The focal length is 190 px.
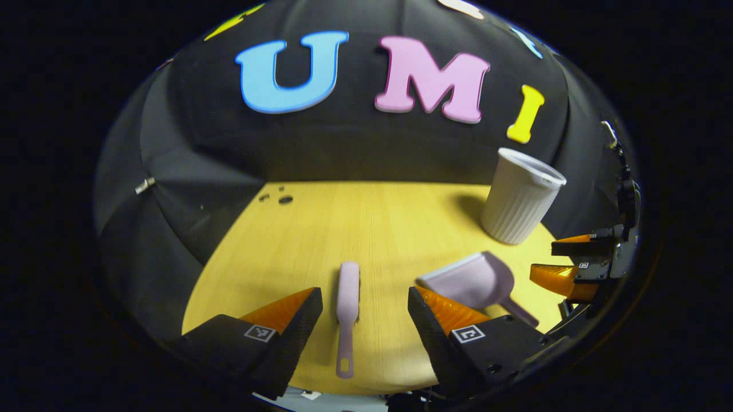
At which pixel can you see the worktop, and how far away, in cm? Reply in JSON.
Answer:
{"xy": [298, 240], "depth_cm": 42.9}

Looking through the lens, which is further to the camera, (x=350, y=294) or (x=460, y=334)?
(x=350, y=294)

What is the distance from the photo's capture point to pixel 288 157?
56.7 centimetres

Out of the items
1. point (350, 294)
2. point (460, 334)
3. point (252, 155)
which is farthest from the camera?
point (252, 155)

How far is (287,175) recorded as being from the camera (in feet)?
2.053

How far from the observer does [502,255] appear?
362 mm

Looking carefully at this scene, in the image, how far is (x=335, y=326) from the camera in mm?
248

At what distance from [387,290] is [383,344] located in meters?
0.120

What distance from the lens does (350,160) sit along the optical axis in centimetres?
58.7

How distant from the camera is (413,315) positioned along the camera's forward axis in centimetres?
12.6

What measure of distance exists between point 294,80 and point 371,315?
0.618 metres

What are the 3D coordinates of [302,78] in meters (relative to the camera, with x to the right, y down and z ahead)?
(-0.160, -0.375, 0.328)

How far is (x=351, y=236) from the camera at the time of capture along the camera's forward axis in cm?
44.8

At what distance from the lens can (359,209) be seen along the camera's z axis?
54.5cm

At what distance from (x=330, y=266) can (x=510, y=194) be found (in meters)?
0.461

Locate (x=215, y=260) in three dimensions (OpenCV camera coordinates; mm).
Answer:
(-389, 149, 337)

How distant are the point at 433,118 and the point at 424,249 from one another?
1.378 ft

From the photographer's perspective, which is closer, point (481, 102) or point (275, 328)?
point (275, 328)
